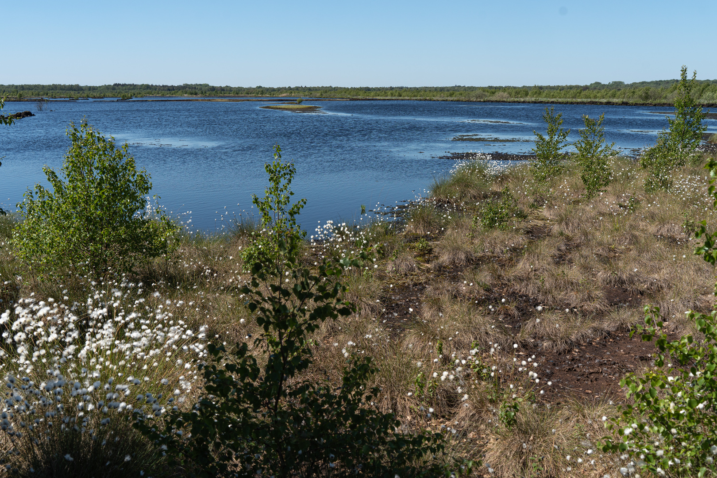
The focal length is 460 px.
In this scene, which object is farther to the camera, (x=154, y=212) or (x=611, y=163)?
(x=611, y=163)

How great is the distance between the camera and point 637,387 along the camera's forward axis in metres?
2.91

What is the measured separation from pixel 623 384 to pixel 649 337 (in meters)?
0.39

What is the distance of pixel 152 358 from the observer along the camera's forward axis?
16.3 ft

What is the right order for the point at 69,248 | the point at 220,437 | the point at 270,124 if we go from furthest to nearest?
the point at 270,124 → the point at 69,248 → the point at 220,437

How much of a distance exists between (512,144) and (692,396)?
32.4m

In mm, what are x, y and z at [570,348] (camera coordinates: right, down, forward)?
(3011, 1554, 6523)

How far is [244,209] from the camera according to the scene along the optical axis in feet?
50.1

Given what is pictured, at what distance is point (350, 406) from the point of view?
10.4ft

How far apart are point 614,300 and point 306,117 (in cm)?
5149

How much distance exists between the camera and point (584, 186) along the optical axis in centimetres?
1577

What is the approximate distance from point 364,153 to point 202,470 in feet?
87.3

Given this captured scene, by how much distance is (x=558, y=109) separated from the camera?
246ft

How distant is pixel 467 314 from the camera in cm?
695

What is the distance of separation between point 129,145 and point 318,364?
29847 mm

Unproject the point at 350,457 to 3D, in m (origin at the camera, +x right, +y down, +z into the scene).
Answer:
(-0.06, 1.52, 3.18)

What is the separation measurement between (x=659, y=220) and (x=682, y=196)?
8.11 ft

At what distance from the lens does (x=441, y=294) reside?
826cm

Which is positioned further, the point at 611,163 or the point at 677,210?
the point at 611,163

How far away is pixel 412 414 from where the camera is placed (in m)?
5.06

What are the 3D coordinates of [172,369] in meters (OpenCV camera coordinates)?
(-2.00, 1.40, 4.95)

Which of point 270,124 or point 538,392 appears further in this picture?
point 270,124

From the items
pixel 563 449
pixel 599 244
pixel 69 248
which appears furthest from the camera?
pixel 599 244
